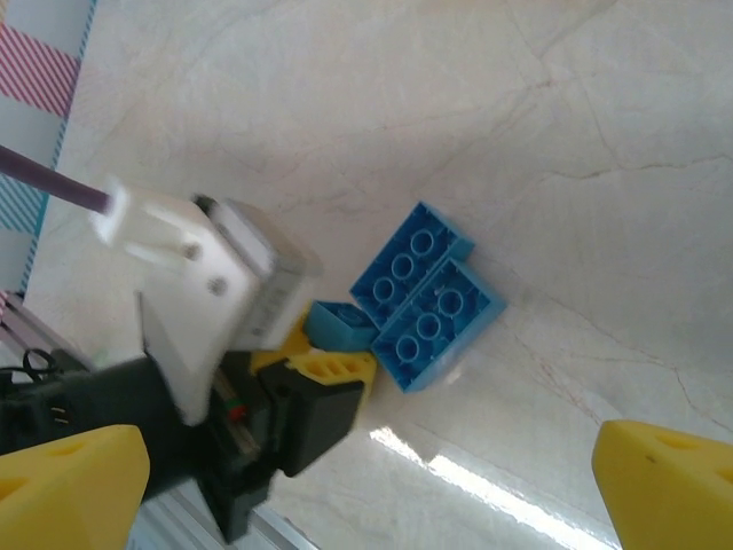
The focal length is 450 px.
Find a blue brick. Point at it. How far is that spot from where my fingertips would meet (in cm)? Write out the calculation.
Where the fingertips would meet: pixel (368, 446), depth ~ 9.3 cm
Blue brick: pixel (454, 304), depth ~ 21.6 cm
Forward = object depth - fingertip depth = 21.6 - 9.3 = 12.3 cm
Right of the fingertips ~ 4.3 cm
Down from the fingertips ~ -2.2 cm
Distance = sqrt(forward**2 + right**2 + down**2) = sqrt(12.3**2 + 4.3**2 + (-2.2)**2) = 13.2 cm
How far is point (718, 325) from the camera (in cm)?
17.0
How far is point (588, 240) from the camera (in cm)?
20.1
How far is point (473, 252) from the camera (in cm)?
23.3
